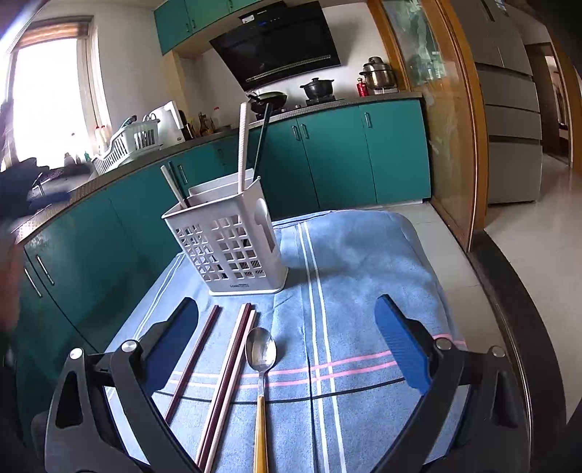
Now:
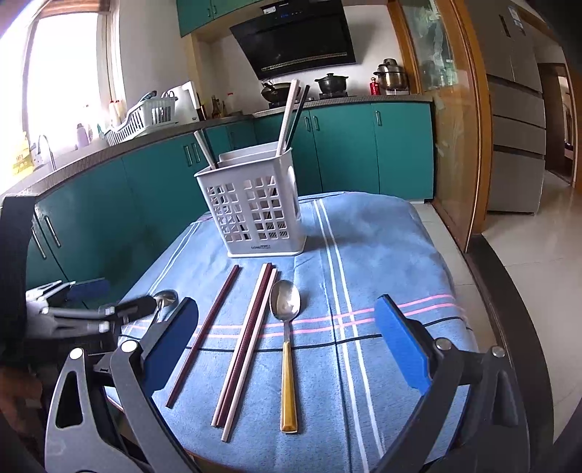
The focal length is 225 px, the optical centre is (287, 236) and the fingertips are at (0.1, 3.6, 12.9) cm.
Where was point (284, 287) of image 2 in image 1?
[259, 336]
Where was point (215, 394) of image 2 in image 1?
[195, 443]
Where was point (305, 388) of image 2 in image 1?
[278, 444]
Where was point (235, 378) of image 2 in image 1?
[212, 429]
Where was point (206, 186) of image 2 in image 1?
[174, 228]
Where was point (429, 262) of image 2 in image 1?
[423, 293]
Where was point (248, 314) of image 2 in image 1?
[225, 362]
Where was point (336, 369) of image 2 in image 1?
[310, 427]
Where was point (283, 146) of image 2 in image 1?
[245, 180]
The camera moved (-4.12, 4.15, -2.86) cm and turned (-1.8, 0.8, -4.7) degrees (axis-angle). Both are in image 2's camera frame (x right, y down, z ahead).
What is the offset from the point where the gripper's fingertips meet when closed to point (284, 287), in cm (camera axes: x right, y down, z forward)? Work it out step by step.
Match in image 1: (259, 336)
Lens distortion: too large to triangulate
Depth ≈ 26.8 cm
Right of the camera = (x − centre x) × depth / focal length = (284 − 287) × 26.8 / 225 = -0.4 cm
Down from the camera = (y − centre y) × depth / focal length = (287 − 236) × 26.8 / 225 = 6.1 cm
Offset = (right, down, depth) − fingertips = (-0.4, 6.1, 26.8) − (0.1, 3.6, 12.9) = (-0.5, 2.5, 13.9) cm
Between the fingers? no
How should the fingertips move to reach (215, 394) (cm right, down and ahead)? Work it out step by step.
Match in image 1: (195, 443)
Lens distortion: too large to triangulate
Depth ≈ 17.0 cm
Right of the camera ≈ -7.0 cm
Down from the camera ≈ 15.4 cm
Offset = (right, down, depth) − fingertips = (-7.0, 15.4, 17.0) − (0.1, 3.6, 12.9) = (-7.1, 11.8, 4.1) cm
Between the fingers? no
